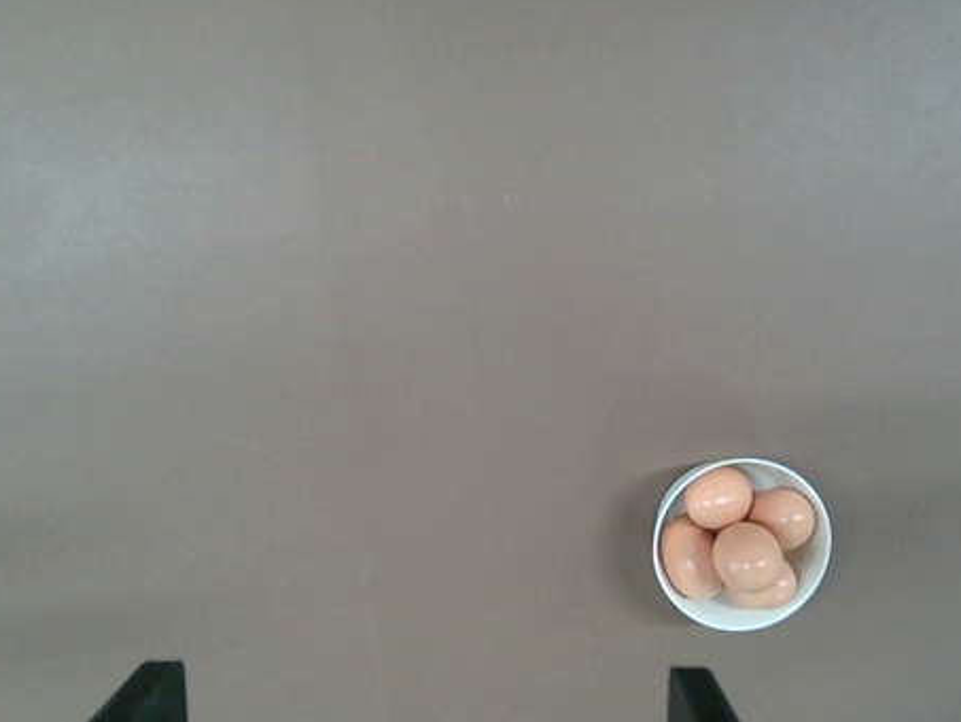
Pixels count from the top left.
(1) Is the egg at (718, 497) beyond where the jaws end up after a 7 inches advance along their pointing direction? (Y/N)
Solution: Y
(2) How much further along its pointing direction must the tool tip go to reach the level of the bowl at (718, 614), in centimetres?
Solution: approximately 36.8 centimetres
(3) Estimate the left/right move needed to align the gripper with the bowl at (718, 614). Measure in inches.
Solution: 6.6 inches to the right
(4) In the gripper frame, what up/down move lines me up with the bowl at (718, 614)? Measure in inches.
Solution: 5.4 inches down
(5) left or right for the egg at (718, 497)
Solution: right
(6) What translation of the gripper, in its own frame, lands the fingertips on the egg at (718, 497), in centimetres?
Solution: 16.3 centimetres to the right, 5.6 centimetres down, 36.3 centimetres forward
